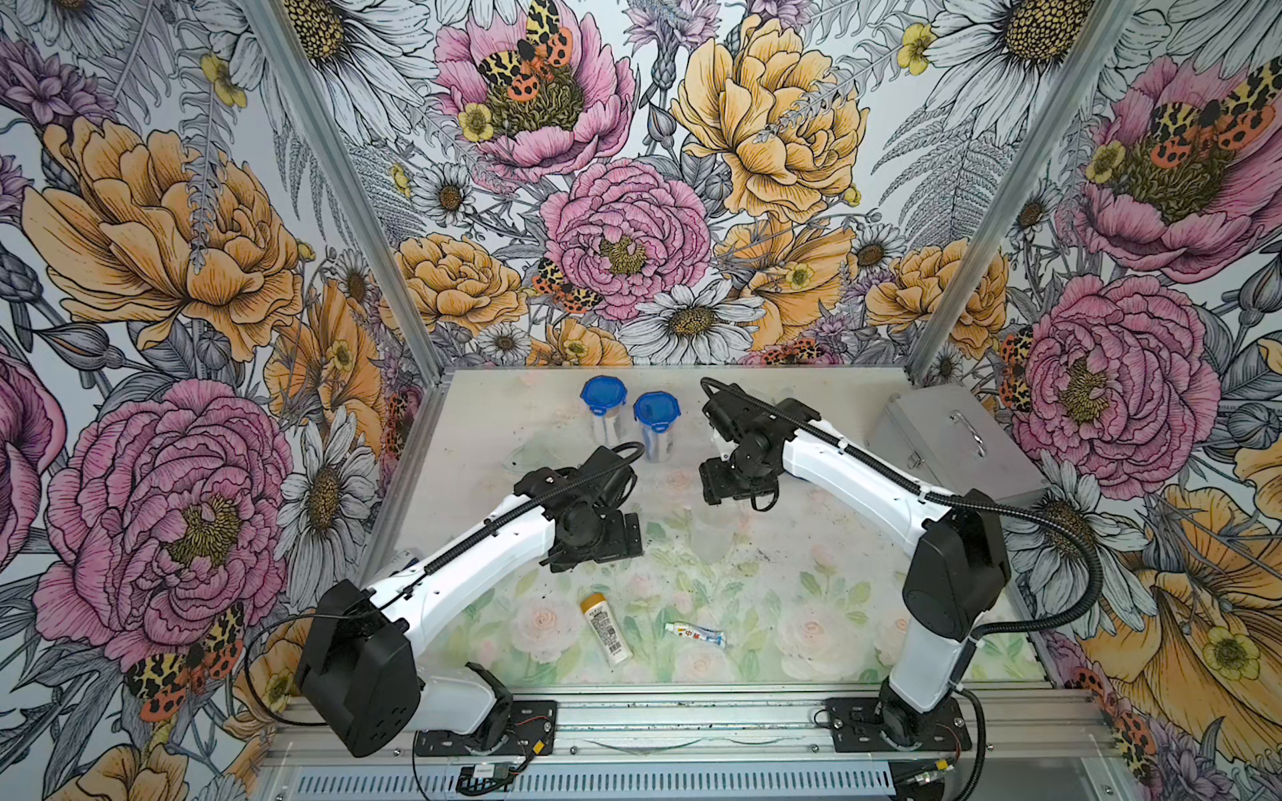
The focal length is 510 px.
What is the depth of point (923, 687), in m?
0.614
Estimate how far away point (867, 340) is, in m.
1.221
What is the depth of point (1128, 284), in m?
0.719
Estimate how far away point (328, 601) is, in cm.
42.9
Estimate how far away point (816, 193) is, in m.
0.944
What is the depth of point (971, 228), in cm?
100.1
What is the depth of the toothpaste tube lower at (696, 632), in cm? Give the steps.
Endpoints: (664, 624), (727, 639)
Real size ≈ 10.4 cm
Size in pixels = √((727 − 664)² + (639 − 624)²) = 65 px
Distance = focal length × real size ÷ size in pixels = 510 × 10.4 ÷ 65 = 81.6 cm
